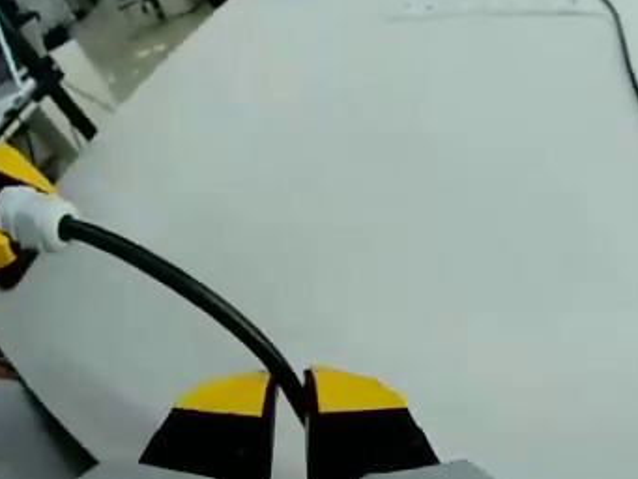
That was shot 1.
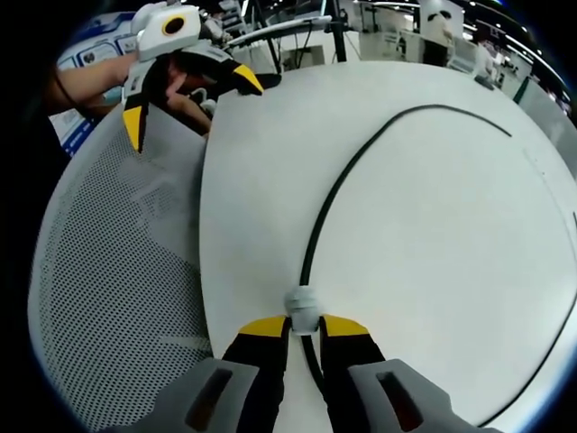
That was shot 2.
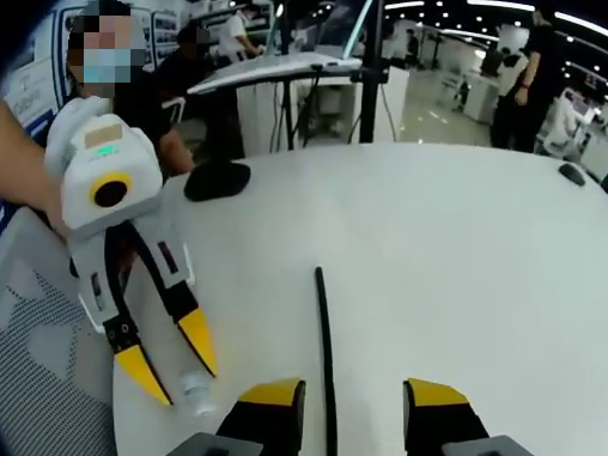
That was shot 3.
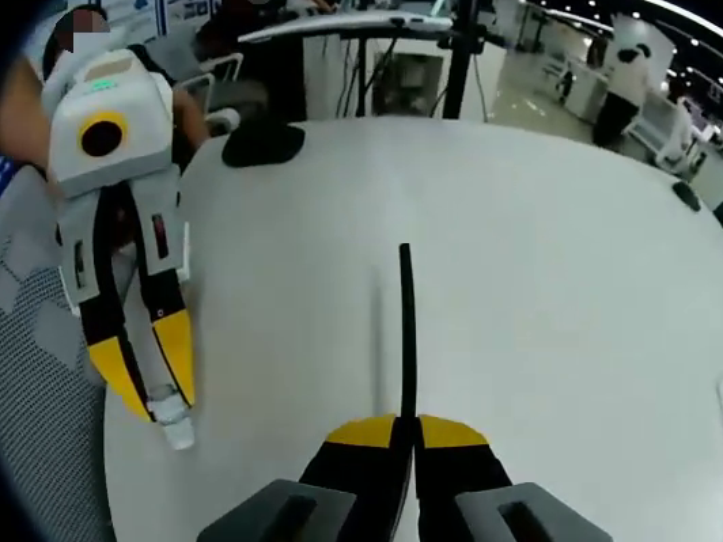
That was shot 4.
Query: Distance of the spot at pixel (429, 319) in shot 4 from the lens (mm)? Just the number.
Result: 175
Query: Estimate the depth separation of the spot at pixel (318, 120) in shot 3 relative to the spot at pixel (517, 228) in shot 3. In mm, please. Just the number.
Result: 2030
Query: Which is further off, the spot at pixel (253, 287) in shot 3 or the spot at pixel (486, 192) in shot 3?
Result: spot at pixel (486, 192) in shot 3
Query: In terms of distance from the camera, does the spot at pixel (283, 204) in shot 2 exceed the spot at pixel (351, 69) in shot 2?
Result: No
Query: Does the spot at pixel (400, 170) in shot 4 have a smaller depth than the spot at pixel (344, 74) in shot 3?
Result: Yes
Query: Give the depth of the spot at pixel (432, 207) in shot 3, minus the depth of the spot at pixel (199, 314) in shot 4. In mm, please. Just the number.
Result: 109
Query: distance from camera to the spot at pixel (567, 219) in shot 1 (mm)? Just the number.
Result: 228
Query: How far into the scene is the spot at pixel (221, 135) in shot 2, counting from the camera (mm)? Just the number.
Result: 261
